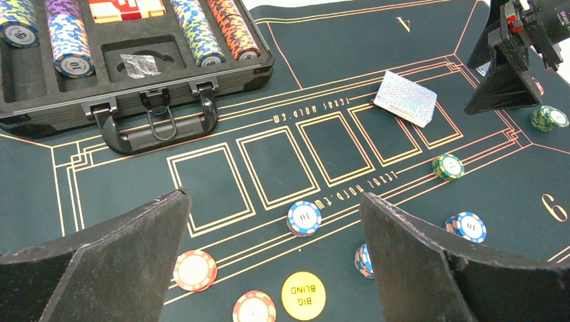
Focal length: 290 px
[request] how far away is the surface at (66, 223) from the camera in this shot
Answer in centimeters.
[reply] 31.1 cm
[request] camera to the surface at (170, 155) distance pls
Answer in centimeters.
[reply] 36.8 cm
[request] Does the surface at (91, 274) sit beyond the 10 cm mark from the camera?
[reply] nope
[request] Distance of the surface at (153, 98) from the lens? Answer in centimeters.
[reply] 35.0 cm
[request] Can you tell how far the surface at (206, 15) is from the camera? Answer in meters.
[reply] 0.413 m
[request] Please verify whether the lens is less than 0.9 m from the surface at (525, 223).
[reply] yep
